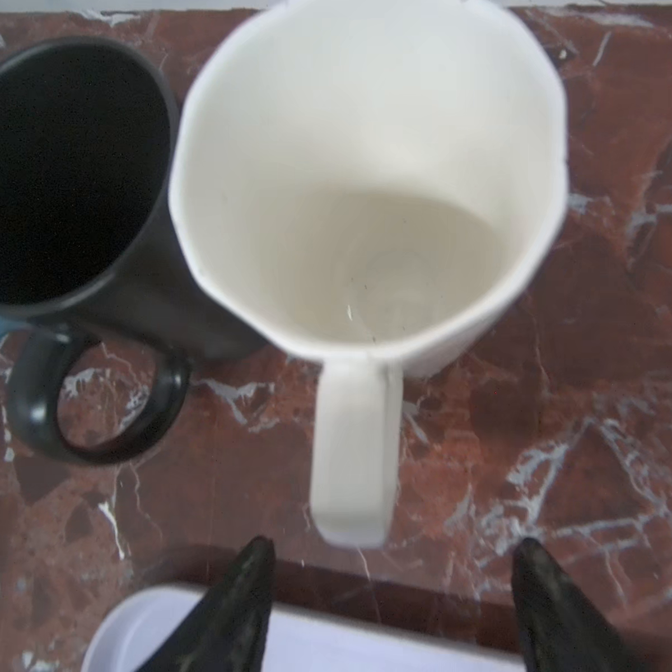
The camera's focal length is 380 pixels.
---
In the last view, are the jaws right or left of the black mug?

Right

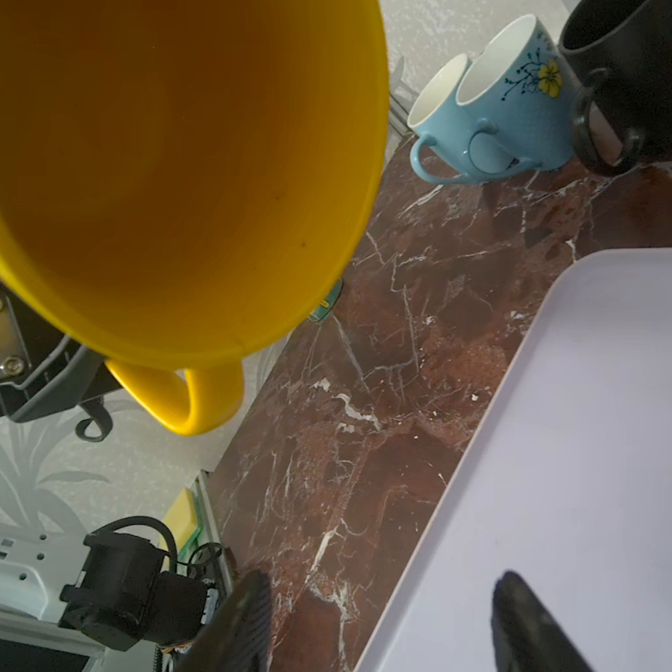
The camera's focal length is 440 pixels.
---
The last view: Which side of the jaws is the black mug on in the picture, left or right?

Right

